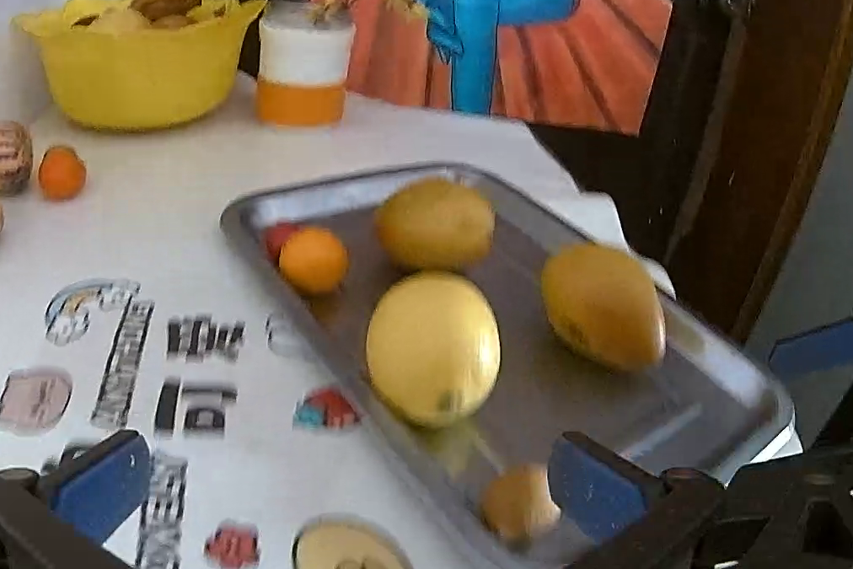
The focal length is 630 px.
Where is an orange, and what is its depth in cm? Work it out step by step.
Location: (313, 261)
Edges: (289, 236), (338, 285)
Apparent size = sqrt((338 - 289)^2 + (285 - 236)^2) = 69 px
Real size ≈ 3.5 cm
Depth = focal length * real size / apparent size = 630 * 3.5 / 69 = 32.0 cm
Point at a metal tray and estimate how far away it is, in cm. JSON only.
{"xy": [706, 410], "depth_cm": 26.6}
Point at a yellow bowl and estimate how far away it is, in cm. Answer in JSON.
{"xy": [149, 79], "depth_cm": 44.5}
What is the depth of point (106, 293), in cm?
30.8
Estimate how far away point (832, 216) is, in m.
0.67
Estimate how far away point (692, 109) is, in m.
0.95
